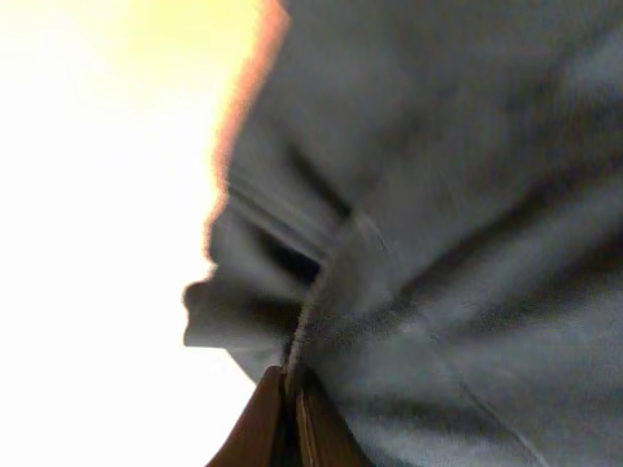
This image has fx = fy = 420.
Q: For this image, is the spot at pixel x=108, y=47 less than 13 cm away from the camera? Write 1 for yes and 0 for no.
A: 0
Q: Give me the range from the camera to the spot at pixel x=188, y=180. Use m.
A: 0.234 m, roughly.
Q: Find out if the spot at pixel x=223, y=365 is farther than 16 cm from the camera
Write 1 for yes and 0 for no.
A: 1
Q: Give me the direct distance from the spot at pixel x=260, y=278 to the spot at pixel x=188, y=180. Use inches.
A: Best guess: 2.8 in.
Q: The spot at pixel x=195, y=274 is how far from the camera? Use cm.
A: The spot at pixel x=195, y=274 sits about 24.0 cm away.
